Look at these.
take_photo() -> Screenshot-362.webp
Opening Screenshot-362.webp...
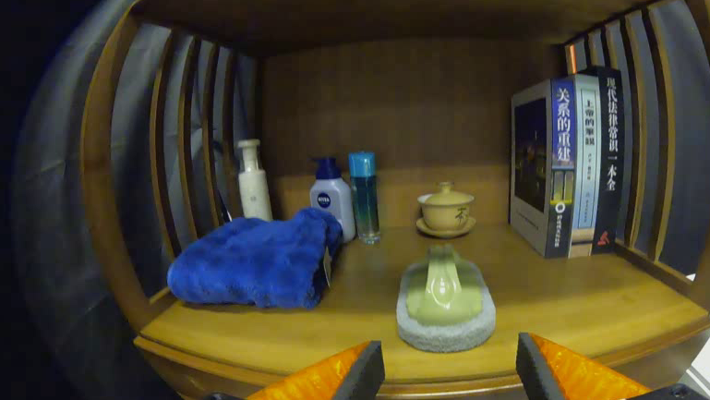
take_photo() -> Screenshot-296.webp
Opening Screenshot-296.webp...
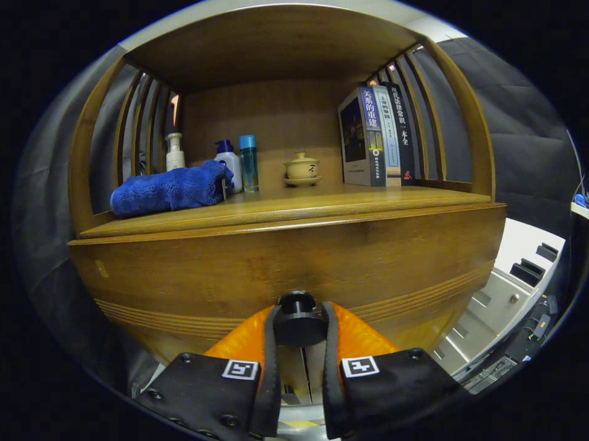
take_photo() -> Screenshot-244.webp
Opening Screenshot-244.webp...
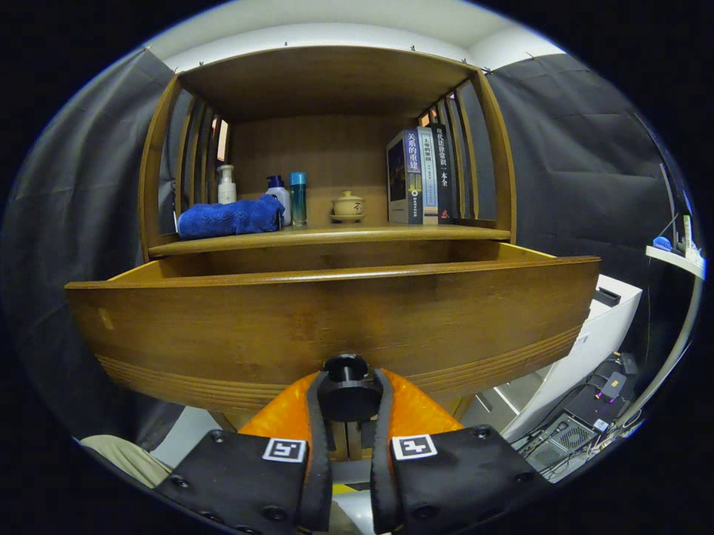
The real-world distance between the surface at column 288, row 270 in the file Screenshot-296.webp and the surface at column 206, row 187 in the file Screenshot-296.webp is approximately 0.160m.
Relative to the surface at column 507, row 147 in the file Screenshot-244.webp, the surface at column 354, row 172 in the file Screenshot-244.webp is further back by 0.334m.
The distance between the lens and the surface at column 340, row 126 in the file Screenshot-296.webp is 0.460m.
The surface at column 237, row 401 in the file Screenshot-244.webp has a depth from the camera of 0.149m.
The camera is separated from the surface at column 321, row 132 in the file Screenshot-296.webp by 0.488m.
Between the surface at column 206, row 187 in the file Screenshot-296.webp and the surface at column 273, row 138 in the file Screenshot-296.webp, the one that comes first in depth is the surface at column 206, row 187 in the file Screenshot-296.webp.
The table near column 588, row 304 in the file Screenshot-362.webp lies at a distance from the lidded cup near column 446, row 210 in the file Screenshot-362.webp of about 0.240m.
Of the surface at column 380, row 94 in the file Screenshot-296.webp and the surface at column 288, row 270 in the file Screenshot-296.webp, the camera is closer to the surface at column 288, row 270 in the file Screenshot-296.webp.
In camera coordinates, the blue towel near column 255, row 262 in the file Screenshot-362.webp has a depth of 0.268m.
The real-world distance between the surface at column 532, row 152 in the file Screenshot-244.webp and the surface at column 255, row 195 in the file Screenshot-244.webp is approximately 1.393m.
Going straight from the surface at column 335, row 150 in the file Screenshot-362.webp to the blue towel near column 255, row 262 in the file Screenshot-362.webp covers 0.299m.
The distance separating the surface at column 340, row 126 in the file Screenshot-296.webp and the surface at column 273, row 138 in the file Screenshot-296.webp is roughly 0.179m.
